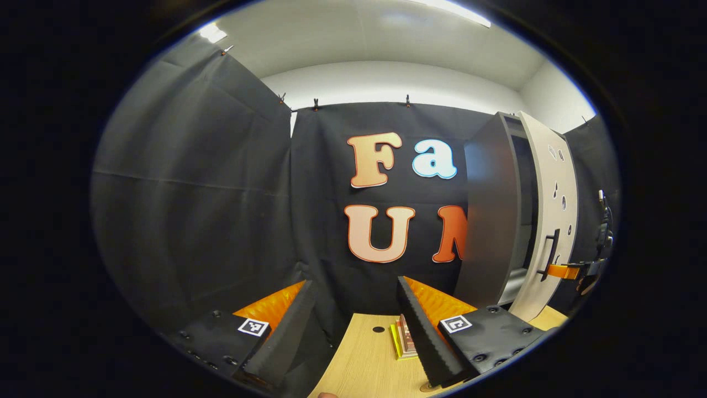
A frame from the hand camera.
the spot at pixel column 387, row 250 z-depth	829 mm
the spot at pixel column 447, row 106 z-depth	859 mm
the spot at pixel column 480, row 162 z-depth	511 mm
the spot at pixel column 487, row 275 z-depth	397 mm
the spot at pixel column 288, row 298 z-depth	107 mm
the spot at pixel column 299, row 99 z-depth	1048 mm
